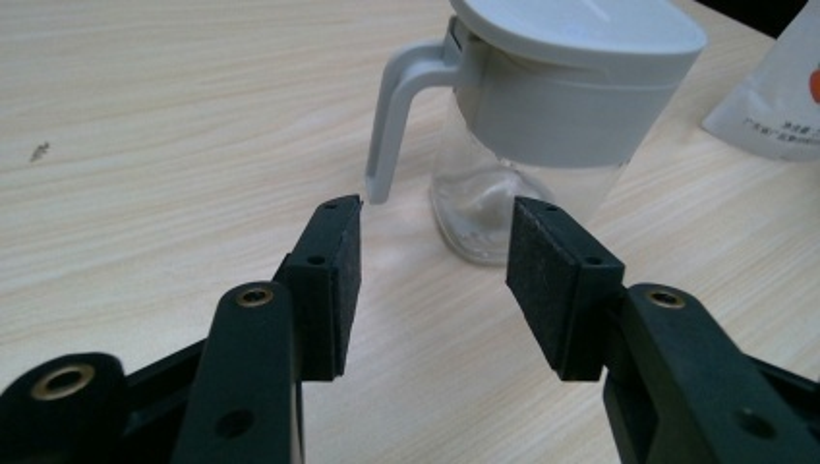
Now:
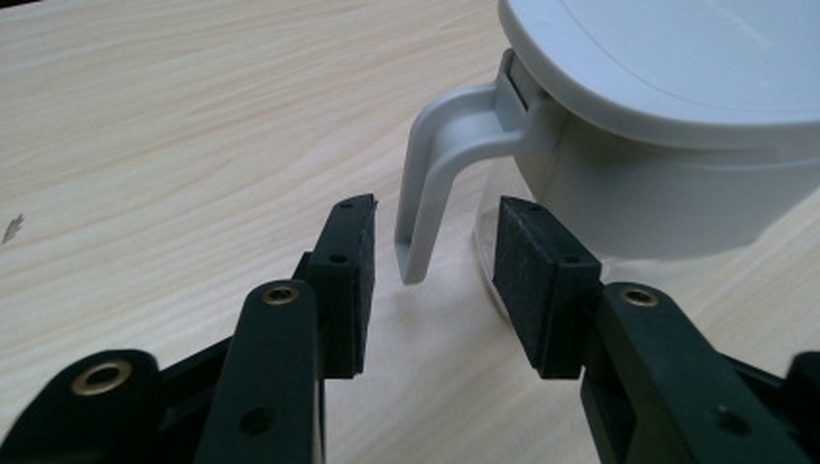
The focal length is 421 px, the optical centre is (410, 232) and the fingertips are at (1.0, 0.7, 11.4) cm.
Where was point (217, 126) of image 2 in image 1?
[223, 95]
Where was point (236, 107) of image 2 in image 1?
[241, 82]
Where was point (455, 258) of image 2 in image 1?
[413, 203]
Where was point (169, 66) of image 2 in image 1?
[183, 47]
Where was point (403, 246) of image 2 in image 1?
[370, 178]
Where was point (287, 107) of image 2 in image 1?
[284, 87]
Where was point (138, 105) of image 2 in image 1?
[154, 73]
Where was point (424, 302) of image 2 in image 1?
[383, 230]
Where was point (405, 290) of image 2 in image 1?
[370, 210]
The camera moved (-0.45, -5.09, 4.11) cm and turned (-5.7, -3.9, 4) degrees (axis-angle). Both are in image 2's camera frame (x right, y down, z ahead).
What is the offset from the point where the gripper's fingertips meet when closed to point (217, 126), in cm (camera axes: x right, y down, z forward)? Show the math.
In image 1: (223, 95)
Lens distortion: small
Without the rotation = (223, 95) rotated by (5.7, 3.9, -4) degrees = (240, 64)
Shift in y = 64 - 126 = -62 px
Pixels from centre = 64 - 232 = -168 px
Depth = (focal length * move down - pixels from centre * move ahead) / shift = (421 * (-5.09) - (-168) * 4.11) / (-62) = (-2142.89 - (-690.48)) / (-62) = -1452.41 / (-62) = 23.4 cm
Right of the camera = (x - centre x) * depth / focal length = (217 - 410) * 23.4 / 421 = -10.7 cm
Down from the camera = (y - centre y) * depth / focal length = (126 - 232) * 23.4 / 421 = -5.9 cm
Offset = (right, down, depth) - fingertips = (-10.7, -5.9, 23.4) - (1.0, 0.7, 11.4) = (-11.7, -6.6, 12.0) cm
Between the fingers? no
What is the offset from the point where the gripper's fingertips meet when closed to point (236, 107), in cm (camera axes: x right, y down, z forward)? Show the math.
In image 1: (241, 82)
Lens distortion: small
Without the rotation = (241, 82) rotated by (5.7, 3.9, -4) degrees = (256, 49)
Shift in y = 49 - 107 = -58 px
Pixels from centre = 49 - 232 = -183 px
Depth = (focal length * move down - pixels from centre * move ahead) / shift = (421 * (-5.09) - (-183) * 4.11) / (-58) = (-2142.89 - (-752.13)) / (-58) = -1390.76 / (-58) = 24.0 cm
Right of the camera = (x - centre x) * depth / focal length = (236 - 410) * 24.0 / 421 = -9.9 cm
Down from the camera = (y - centre y) * depth / focal length = (107 - 232) * 24.0 / 421 = -7.1 cm
Offset = (right, down, depth) - fingertips = (-9.9, -7.1, 24.0) - (1.0, 0.7, 11.4) = (-10.9, -7.8, 12.6) cm
Between the fingers? no
